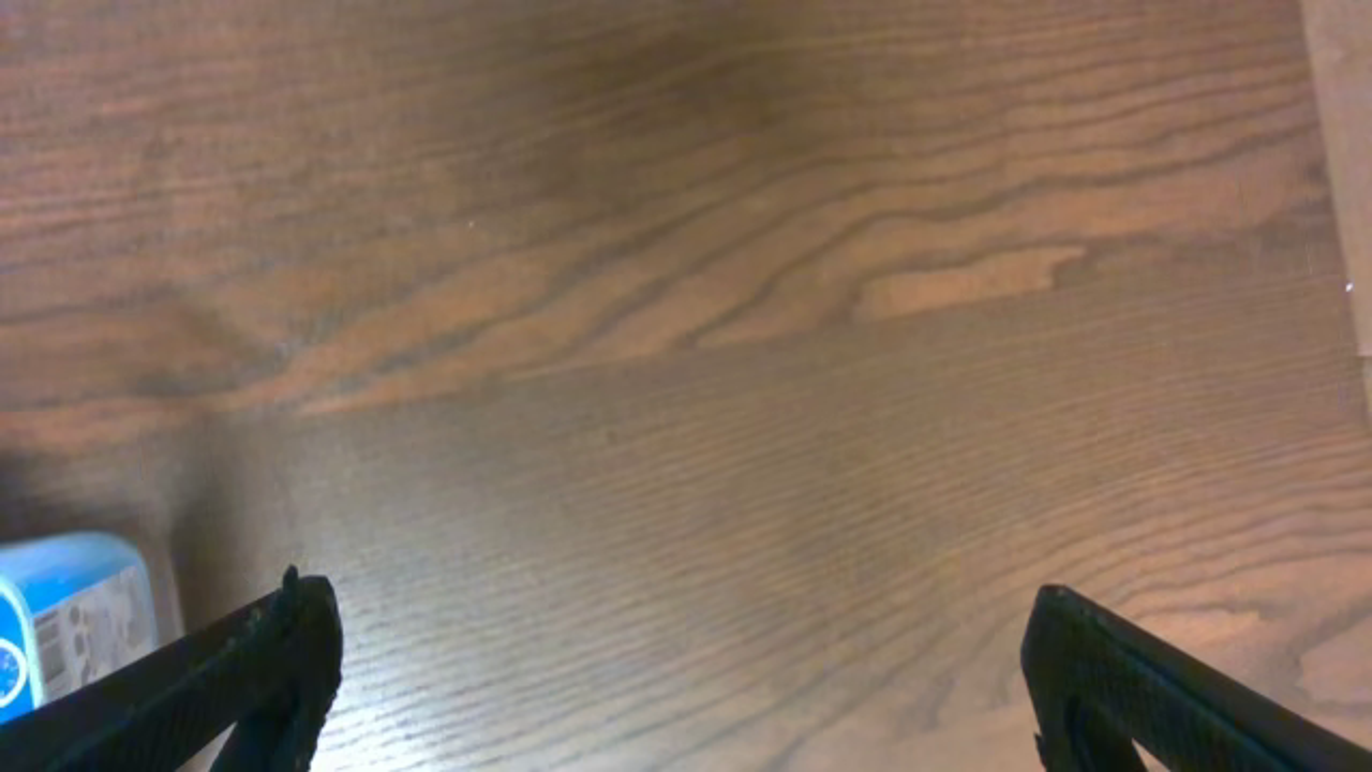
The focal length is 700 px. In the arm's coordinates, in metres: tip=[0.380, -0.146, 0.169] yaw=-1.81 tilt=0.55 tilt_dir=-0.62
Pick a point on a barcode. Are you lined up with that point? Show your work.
Barcode: pixel (50, 622)
Going straight down, the gripper lands at: (577, 507)
Offset right in the image ≈ -0.148 m
Offset up in the image ≈ -0.025 m
Image right, in the arm's axes = (cos(yaw), sin(yaw)) = (cos(-1.81), sin(-1.81)) = (-0.237, -0.972)
Image up, in the arm's axes = (-sin(yaw), cos(yaw)) = (0.972, -0.237)
Move = offset right * image right + offset up * image up = -0.148 * (-0.237, -0.972) + (-0.025) * (0.972, -0.237) = (0.011, 0.150) m
Target = tip + move = (0.380, -0.146) + (0.011, 0.150) = (0.391, 0.004) m
Distance to move = sqrt(0.011^2 + 0.150^2) = 0.150 m
Lined up (within 0.02 m)? 0.150 >= 0.02, so no
